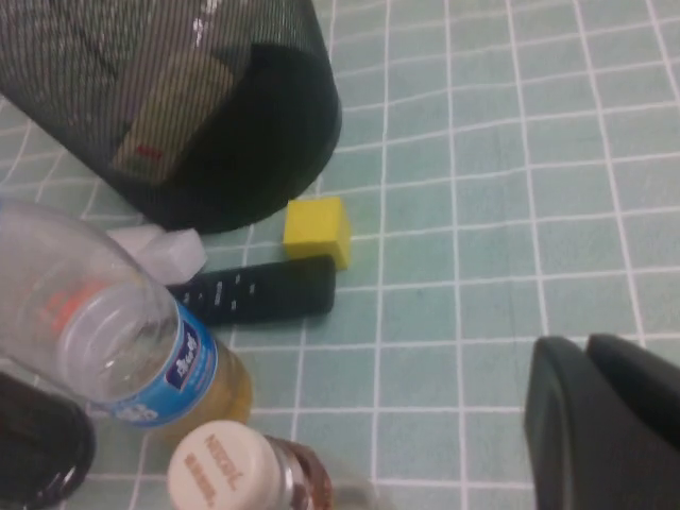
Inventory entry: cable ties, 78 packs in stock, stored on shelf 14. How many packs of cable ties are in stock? There are 78 packs of cable ties in stock.
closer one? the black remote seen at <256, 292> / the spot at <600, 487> The spot at <600, 487>.
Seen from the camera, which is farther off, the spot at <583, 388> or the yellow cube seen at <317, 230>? The yellow cube seen at <317, 230>.
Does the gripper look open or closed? It looks open, with dark finger-like parts far apart at the left and right edges.
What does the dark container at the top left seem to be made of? It seems to be made of dark mesh, probably metal wire.
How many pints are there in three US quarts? There are six US pints in three US quarts.
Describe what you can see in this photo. Several objects sit on a pale green surface with a grid of white lines. There is a dark mesh container, a small yellow block, a black remote-like object, a clear bottle with a blue label and another bottle with a white Nescafé cap. Dark shapes, probably gripper parts, show at the lower right and lower left edges.
